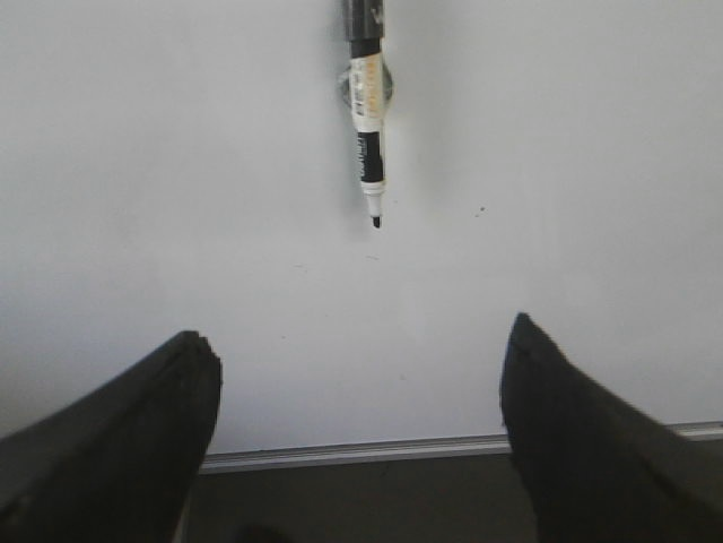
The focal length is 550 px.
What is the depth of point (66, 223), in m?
0.35
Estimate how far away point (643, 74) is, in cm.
32.1
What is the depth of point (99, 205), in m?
0.34
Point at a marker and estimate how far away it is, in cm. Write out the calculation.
Location: (369, 123)
Edges: (351, 114), (384, 113)
Size in pixels = √((384 − 351)² + (114 − 113)²) = 33 px
True size ≈ 1.8 cm
Distance from the camera = focal length × true size / size in pixels = 550 × 1.8 / 33 = 30.0 cm
